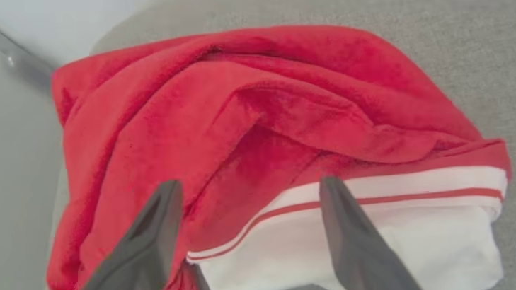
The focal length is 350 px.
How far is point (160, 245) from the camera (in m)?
0.083
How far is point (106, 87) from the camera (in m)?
0.191
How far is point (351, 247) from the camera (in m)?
0.078
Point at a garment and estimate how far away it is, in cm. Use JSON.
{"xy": [256, 97], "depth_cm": 15.2}
